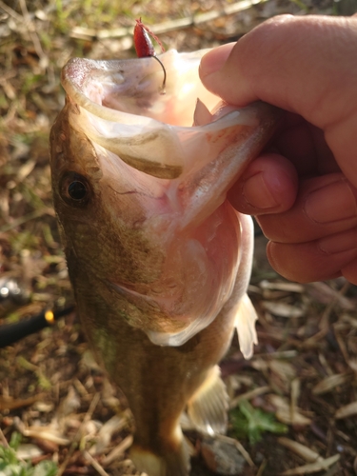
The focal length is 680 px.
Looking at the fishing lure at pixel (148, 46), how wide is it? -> roughly 0.008 metres
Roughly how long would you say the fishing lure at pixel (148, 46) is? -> roughly 0.026 metres
